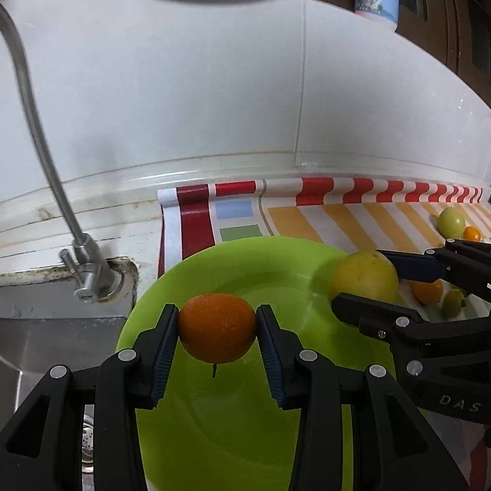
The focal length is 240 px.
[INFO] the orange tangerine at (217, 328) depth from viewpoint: 101 millimetres
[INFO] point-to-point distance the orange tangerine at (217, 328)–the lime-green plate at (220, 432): 71 millimetres
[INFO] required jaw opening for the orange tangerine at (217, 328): 37 millimetres
